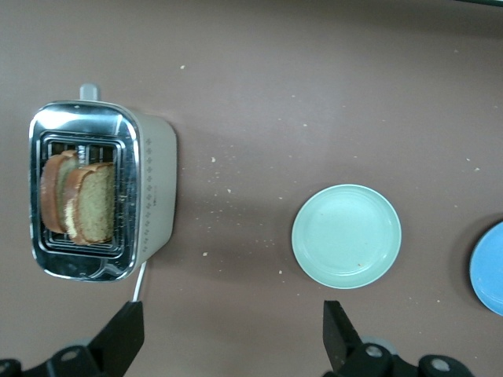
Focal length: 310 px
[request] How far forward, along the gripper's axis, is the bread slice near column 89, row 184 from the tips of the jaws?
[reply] Around 22.5 centimeters to go.
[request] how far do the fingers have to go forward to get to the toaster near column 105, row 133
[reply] About 24.1 centimeters along the axis.
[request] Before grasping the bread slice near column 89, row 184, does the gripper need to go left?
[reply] Yes
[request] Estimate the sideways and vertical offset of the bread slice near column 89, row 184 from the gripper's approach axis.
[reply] Move the gripper 19.8 centimeters to the left and 5.3 centimeters up.
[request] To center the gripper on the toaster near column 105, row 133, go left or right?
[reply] Left!
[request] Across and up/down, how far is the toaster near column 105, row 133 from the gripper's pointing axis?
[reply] To line the gripper up with the toaster near column 105, row 133 in its own frame, it should move 18.3 centimeters to the left and 11.8 centimeters up.
